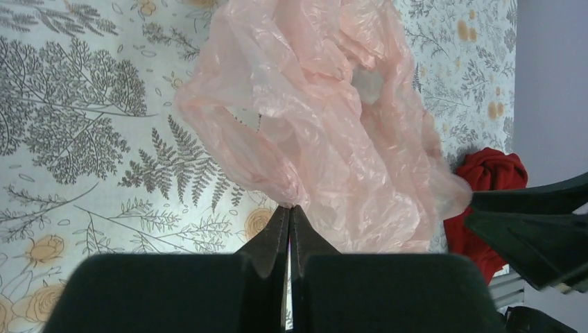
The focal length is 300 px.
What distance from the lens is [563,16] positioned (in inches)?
26.49

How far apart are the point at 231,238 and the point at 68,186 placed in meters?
0.138

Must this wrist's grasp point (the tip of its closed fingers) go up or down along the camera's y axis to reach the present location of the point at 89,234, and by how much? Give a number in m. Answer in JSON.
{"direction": "down", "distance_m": 0.031}

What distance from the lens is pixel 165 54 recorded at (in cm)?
25.4

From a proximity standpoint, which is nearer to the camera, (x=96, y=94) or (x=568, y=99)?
(x=96, y=94)

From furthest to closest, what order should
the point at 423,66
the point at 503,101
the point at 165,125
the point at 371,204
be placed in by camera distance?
the point at 503,101, the point at 423,66, the point at 165,125, the point at 371,204

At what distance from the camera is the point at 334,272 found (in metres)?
0.033

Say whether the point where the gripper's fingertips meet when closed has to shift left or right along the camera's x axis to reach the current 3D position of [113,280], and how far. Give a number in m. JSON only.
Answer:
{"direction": "left", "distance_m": 0.018}

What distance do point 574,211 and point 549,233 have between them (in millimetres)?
69

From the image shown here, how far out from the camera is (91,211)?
8.82 inches

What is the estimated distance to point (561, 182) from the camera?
28.2 centimetres

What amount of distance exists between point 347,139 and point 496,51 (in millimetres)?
646

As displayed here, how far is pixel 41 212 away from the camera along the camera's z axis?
0.207 m

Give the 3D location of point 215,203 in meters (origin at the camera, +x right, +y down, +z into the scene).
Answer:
(-0.075, 0.032, 0.280)

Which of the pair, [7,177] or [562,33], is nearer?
[7,177]

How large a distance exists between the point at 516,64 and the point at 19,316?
3.206 feet

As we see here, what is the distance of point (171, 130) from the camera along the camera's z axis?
257 millimetres

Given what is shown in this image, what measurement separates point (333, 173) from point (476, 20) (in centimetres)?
60.3

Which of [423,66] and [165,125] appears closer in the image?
[165,125]

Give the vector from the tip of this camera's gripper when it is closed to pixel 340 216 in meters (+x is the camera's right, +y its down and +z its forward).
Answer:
(0.028, 0.008, 0.022)

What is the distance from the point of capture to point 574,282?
23.7 centimetres

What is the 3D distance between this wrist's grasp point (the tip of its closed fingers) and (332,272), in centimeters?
11.6

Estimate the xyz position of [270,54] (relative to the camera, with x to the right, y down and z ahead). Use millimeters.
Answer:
(-13, -60, 154)

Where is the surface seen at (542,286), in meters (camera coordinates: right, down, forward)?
(0.205, 0.097, 0.245)

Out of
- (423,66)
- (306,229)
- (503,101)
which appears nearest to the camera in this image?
(306,229)

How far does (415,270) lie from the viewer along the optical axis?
33mm

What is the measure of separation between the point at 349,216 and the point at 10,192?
225mm
